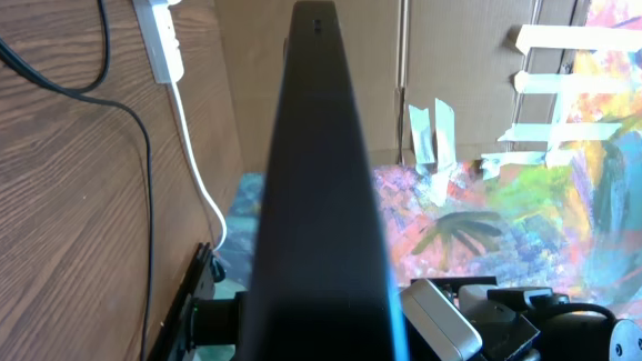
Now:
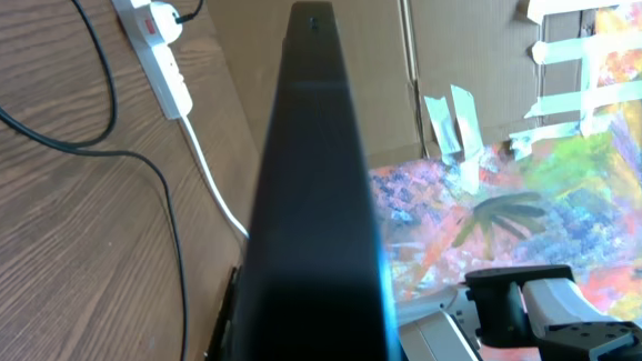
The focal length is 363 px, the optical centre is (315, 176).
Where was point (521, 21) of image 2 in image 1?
[509, 49]
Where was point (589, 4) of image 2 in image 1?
[571, 45]
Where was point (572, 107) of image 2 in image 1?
[541, 137]
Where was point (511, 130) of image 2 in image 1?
[484, 150]
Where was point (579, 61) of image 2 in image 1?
[554, 96]
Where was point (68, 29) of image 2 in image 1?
out of view
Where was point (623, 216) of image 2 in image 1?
[569, 245]
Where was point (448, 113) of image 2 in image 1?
[428, 125]
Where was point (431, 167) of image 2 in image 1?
[404, 174]
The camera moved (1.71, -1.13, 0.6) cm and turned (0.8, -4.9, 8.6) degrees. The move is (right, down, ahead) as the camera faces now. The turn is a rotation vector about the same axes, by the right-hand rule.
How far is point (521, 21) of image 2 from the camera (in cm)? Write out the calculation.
In image 1: (509, 49)
Lens distortion: small
Corrected for the turn = (509, 49) rotated by (-0.8, 4.9, -8.6) degrees = (527, 17)
Shift in x = 527 - 521 = 6 px, too small to triangulate
Depth ~ 84.3 cm
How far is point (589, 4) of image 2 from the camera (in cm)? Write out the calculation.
In image 1: (571, 45)
Lens distortion: small
Corrected for the turn = (571, 45) rotated by (-0.8, 4.9, -8.6) degrees = (595, 1)
Shift in x = 595 - 589 = 6 px, too small to triangulate
Depth ~ 82.7 cm
